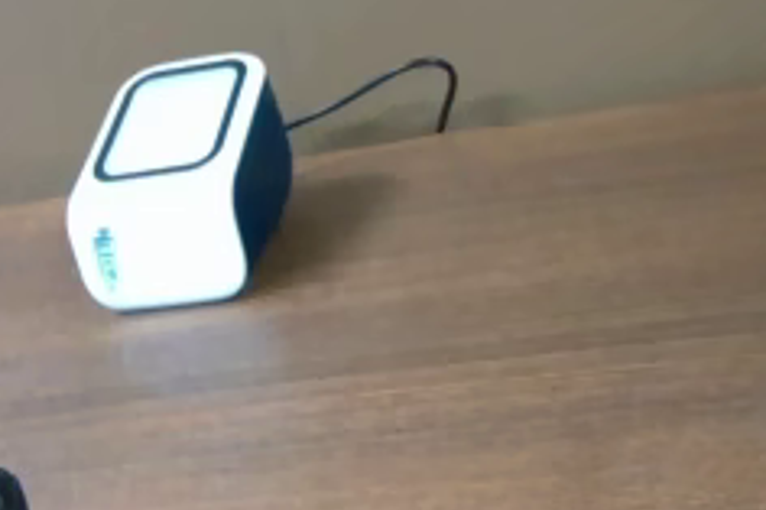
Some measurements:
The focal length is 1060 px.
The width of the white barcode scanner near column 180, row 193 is 10.7 cm.
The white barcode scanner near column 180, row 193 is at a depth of 50.3 cm.
